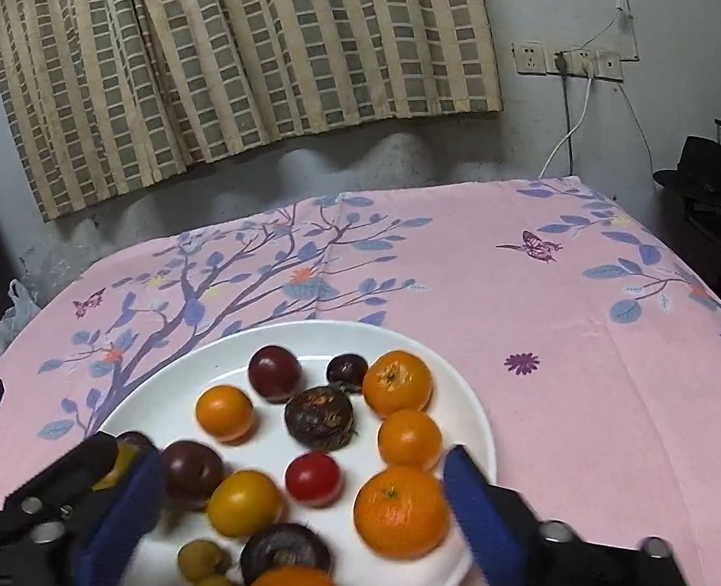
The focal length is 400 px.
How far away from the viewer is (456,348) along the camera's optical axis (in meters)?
0.299

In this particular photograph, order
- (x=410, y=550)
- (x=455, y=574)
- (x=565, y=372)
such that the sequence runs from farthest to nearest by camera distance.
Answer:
(x=565, y=372) → (x=410, y=550) → (x=455, y=574)

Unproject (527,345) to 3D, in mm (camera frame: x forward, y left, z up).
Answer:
(285, -130, -37)

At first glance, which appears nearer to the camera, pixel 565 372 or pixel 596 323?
pixel 565 372

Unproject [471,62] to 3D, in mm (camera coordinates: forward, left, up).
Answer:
(785, -270, 534)

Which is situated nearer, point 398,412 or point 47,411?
point 398,412

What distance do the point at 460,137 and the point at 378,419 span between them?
0.929 metres

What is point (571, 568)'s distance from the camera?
56mm

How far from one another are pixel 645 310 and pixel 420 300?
0.689ft

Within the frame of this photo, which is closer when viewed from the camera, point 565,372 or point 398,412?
point 398,412

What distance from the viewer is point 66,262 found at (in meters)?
1.009

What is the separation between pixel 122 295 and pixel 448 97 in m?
0.801

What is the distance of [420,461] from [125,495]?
148 millimetres

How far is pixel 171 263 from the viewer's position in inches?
21.83

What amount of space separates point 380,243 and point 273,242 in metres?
0.152

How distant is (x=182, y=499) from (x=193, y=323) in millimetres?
249

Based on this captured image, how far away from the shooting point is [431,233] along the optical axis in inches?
19.21

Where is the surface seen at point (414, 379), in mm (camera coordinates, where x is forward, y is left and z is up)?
(230, -33, -50)

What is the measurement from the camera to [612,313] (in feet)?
0.936

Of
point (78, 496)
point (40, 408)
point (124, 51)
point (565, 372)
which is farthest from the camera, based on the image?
point (124, 51)

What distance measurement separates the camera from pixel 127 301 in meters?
0.476

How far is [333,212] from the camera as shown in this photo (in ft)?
1.880

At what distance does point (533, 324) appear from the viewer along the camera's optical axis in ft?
1.002
